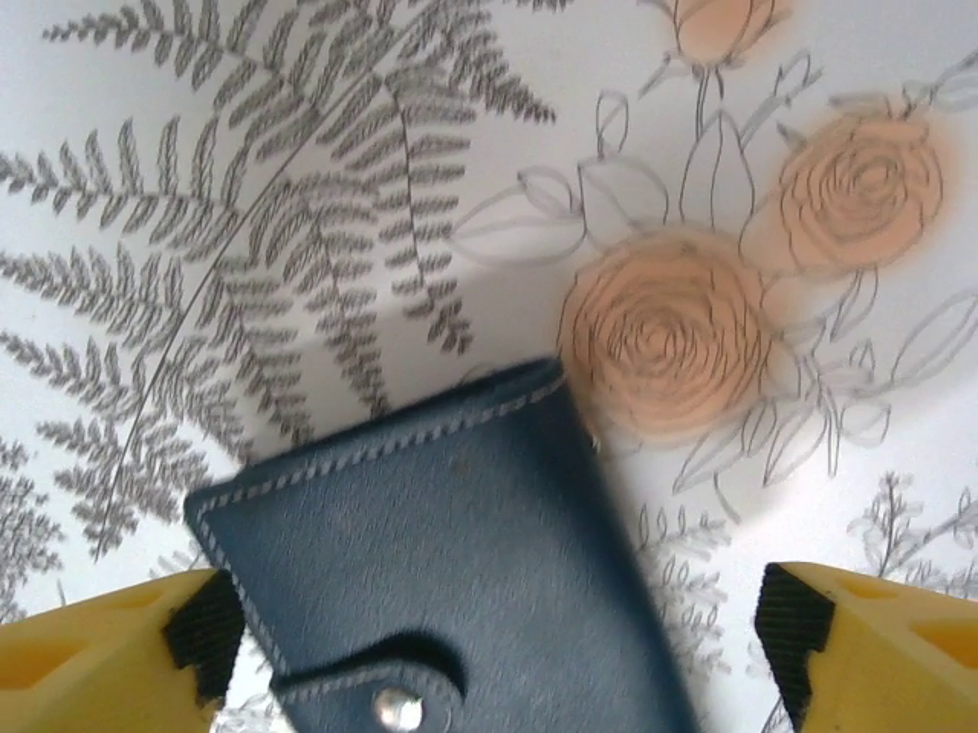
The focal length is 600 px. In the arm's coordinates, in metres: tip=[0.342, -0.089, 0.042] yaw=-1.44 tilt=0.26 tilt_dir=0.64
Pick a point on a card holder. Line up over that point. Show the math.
Card holder: pixel (443, 550)
Where the gripper would land: (510, 545)
Gap right in the picture ≈ -0.011 m
Gap up in the picture ≈ -0.001 m
Picture right, in the arm's axes = (cos(yaw), sin(yaw)) = (cos(-1.44), sin(-1.44)) = (0.130, -0.991)
Picture up, in the arm's axes = (-sin(yaw), cos(yaw)) = (0.991, 0.130)
Move = gap right × picture right + gap up × picture up = -0.011 × (0.130, -0.991) + (-0.001) × (0.991, 0.130) = (-0.002, 0.011) m
Target = tip + move = (0.342, -0.089) + (-0.002, 0.011) = (0.340, -0.078) m
Length of the move = √((-0.002)² + 0.011²) = 0.011 m
Lined up before the move (within 0.02 m)? 0.011 < 0.02, so yes
